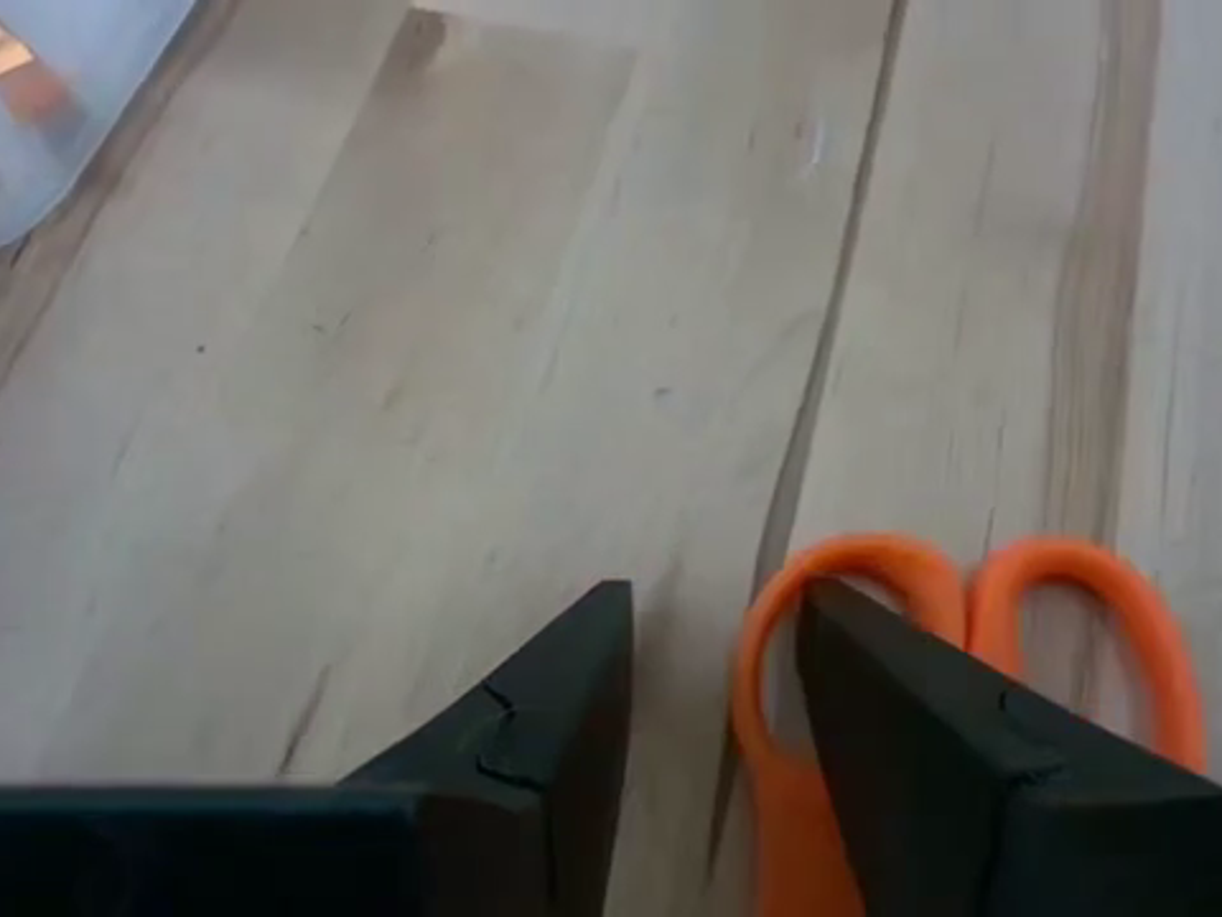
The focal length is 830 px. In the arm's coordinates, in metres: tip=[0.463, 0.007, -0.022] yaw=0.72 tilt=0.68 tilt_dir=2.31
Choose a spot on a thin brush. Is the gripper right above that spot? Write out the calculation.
Thin brush: pixel (26, 85)
Going straight down, the gripper lands at: (724, 611)
Offset right in the image ≈ -0.107 m
Offset up in the image ≈ 0.082 m
Image right, in the arm's axes = (cos(yaw), sin(yaw)) = (cos(0.72), sin(0.72)) = (0.752, 0.659)
Image up, in the arm's axes = (-sin(yaw), cos(yaw)) = (-0.659, 0.752)
Move = offset right * image right + offset up * image up = -0.107 * (0.752, 0.659) + 0.082 * (-0.659, 0.752) = (-0.135, -0.009) m
Goal = tip + move = (0.463, 0.007) + (-0.135, -0.009) = (0.328, -0.002) m
Length of the move = sqrt((-0.135)^2 + (-0.009)^2) = 0.135 m
Lined up (within 0.02 m)? 0.135 >= 0.02, so no
